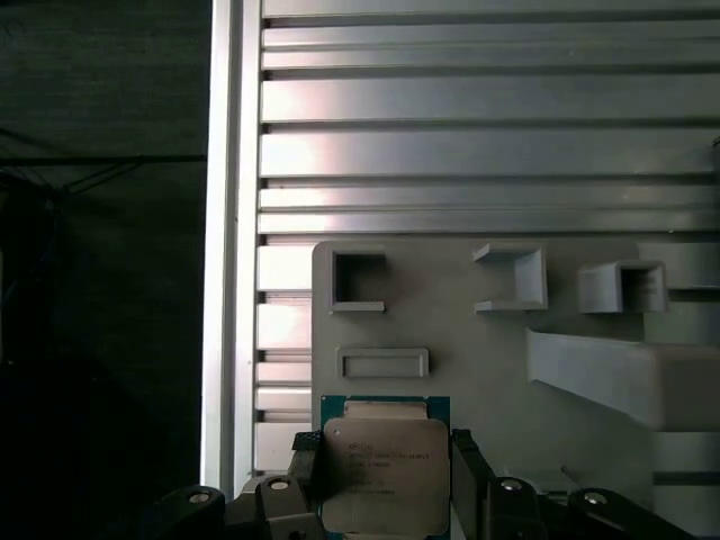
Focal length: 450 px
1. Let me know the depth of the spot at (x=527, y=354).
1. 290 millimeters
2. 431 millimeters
1
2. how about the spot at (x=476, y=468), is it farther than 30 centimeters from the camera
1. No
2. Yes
1
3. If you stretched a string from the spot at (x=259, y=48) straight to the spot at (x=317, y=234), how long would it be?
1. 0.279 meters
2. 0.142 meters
2
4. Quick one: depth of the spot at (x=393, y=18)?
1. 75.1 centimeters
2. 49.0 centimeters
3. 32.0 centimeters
3
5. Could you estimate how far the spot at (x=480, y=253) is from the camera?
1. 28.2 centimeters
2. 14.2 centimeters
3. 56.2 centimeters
1
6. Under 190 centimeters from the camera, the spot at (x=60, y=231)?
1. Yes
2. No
1
